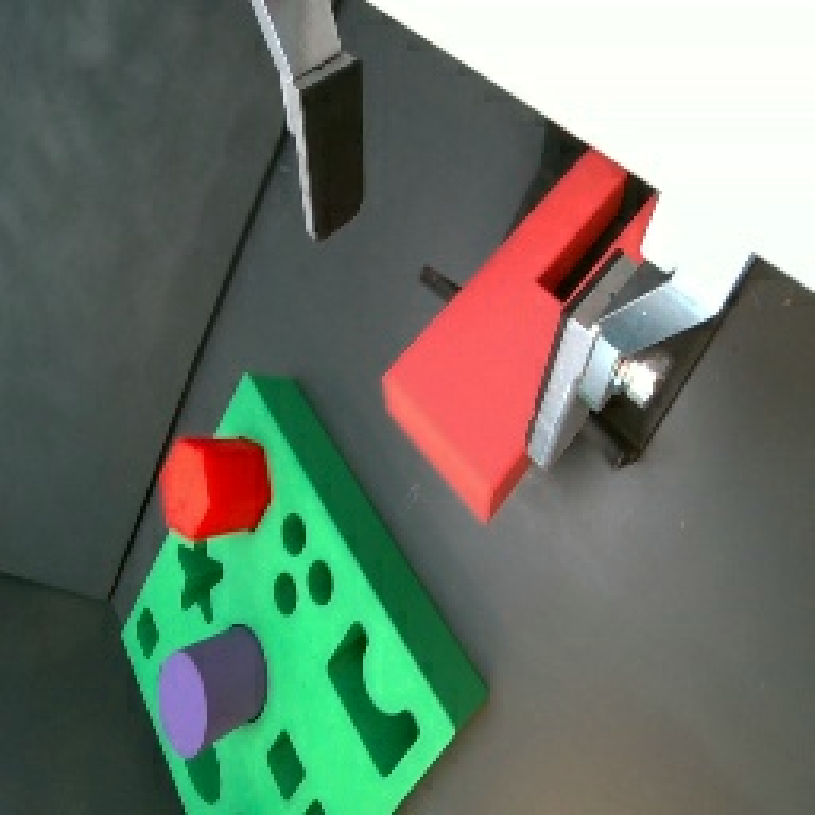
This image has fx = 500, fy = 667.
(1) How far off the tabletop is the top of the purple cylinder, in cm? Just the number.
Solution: 10.0
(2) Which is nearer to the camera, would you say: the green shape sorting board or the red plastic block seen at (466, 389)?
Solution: red plastic block
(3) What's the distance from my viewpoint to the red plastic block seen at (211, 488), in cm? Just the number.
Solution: 30.8
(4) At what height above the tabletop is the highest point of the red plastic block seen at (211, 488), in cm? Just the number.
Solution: 10.1
